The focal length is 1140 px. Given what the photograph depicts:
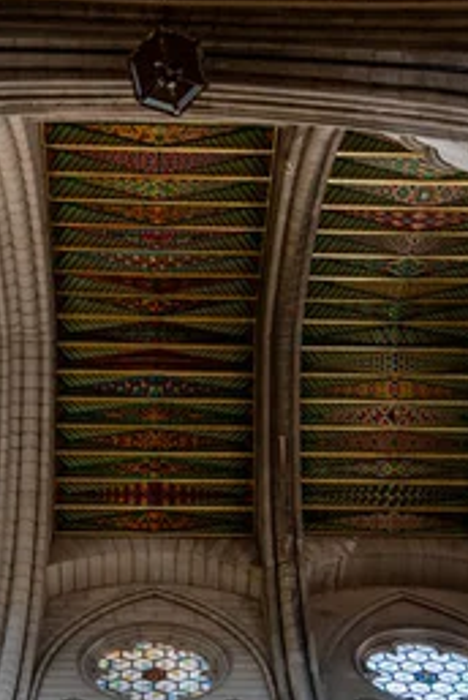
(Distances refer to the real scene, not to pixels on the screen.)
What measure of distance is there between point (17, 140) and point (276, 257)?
113 inches

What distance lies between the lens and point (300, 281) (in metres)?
12.4

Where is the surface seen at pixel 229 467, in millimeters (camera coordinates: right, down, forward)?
(-47, 1365, 13212)

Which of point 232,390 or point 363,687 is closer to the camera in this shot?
point 363,687

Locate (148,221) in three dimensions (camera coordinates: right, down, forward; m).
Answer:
(-0.91, -1.31, 12.23)

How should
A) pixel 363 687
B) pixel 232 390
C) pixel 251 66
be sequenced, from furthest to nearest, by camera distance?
1. pixel 232 390
2. pixel 363 687
3. pixel 251 66

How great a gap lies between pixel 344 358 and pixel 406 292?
98cm

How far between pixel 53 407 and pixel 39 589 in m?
2.21

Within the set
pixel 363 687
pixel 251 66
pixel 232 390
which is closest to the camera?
pixel 251 66

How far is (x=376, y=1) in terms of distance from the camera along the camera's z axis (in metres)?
7.70

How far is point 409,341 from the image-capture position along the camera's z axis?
13.2m

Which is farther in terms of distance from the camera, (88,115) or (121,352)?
(121,352)

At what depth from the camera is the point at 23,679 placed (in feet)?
33.4

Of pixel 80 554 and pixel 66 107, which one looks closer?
pixel 66 107

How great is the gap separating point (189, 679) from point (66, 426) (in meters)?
3.39

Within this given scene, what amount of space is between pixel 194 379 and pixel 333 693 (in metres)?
3.94

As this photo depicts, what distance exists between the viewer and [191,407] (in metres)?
13.1

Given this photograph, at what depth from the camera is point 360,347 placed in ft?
42.7

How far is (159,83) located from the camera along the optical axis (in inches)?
295

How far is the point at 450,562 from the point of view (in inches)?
505

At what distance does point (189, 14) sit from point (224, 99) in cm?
59

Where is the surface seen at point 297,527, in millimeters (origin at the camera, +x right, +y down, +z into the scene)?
(711, 1956, 12490)

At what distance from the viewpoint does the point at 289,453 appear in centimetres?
1275
